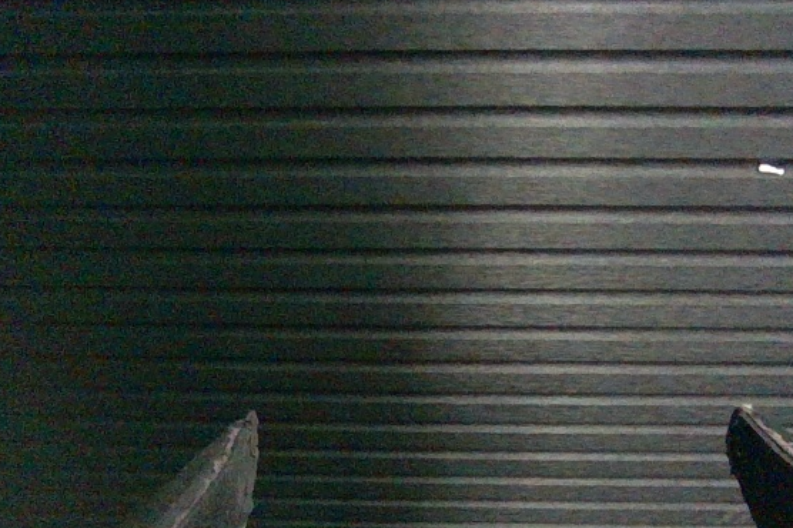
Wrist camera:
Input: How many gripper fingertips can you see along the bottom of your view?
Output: Two fingertips.
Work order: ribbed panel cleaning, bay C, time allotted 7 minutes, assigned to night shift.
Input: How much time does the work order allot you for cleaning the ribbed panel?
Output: 7 minutes
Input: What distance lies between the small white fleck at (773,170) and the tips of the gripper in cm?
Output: 23.6 cm
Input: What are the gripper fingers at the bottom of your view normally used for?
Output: They are used for grasping and holding objects.
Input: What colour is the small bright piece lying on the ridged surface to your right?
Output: The small piece is white.
